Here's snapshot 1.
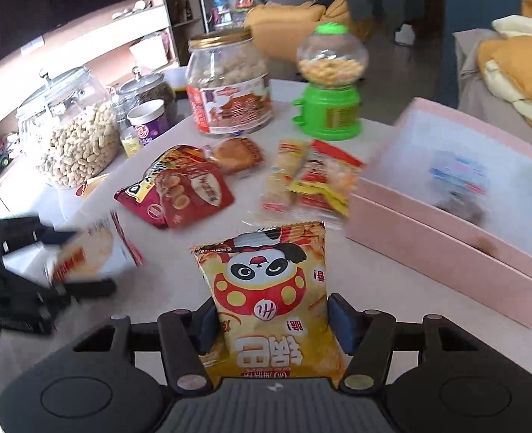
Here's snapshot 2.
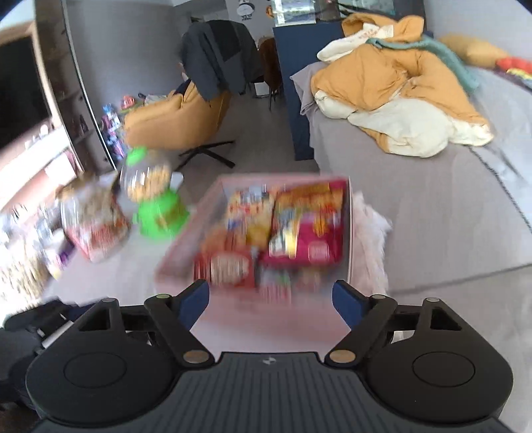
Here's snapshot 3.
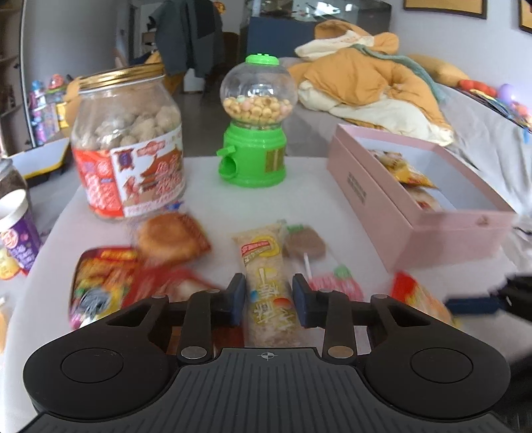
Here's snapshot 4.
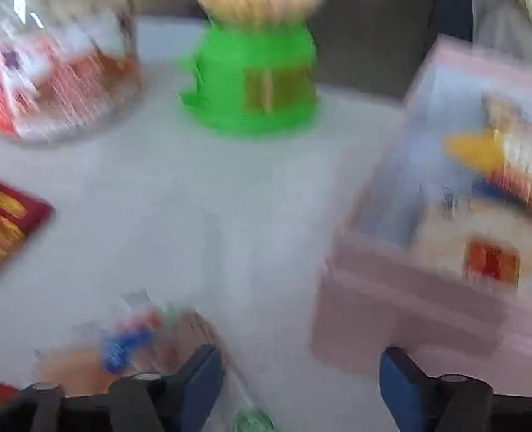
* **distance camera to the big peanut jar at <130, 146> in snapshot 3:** 17.6 centimetres
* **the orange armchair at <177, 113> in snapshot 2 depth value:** 129.9 centimetres
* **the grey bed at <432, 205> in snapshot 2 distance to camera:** 44.3 centimetres
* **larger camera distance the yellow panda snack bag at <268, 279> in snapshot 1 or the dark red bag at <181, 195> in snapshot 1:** The dark red bag
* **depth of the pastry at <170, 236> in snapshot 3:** 17.7 centimetres
